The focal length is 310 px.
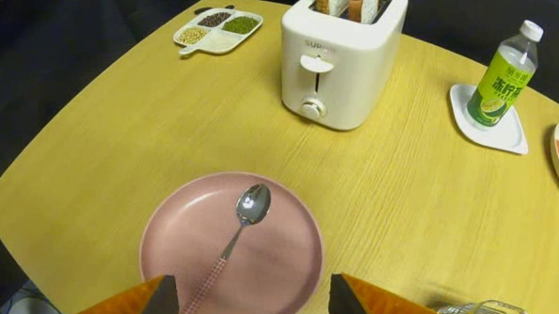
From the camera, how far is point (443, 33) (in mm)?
575

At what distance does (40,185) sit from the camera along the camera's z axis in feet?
1.271

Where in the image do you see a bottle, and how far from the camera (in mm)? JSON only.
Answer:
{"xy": [504, 78], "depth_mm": 323}

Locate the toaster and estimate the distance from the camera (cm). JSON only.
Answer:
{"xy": [341, 60], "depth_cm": 32.3}

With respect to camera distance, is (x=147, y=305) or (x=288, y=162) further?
(x=288, y=162)

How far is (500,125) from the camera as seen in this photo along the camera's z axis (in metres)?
0.409

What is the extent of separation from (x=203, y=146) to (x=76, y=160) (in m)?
0.216

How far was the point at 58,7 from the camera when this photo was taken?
679mm

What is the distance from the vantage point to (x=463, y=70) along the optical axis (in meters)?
0.518

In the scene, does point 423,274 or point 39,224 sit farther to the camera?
point 39,224

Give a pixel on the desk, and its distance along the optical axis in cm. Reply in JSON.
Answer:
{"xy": [98, 124], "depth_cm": 46.1}

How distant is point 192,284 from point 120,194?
6.96 inches

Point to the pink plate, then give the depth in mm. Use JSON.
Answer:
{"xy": [286, 284], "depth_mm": 296}

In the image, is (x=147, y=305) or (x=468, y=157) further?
(x=468, y=157)

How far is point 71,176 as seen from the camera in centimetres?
39.6

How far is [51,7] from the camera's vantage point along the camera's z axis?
0.657 m

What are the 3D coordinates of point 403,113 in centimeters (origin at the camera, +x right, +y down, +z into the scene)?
(19.3, -7.8, 45.0)

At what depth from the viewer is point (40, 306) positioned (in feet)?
2.721

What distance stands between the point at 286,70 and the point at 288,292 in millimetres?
308

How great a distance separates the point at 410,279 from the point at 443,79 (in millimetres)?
410

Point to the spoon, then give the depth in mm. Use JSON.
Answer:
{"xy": [233, 242], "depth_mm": 325}

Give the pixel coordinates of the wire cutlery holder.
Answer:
(484, 313)

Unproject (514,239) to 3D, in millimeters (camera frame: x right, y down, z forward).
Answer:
(320, 122, 312)
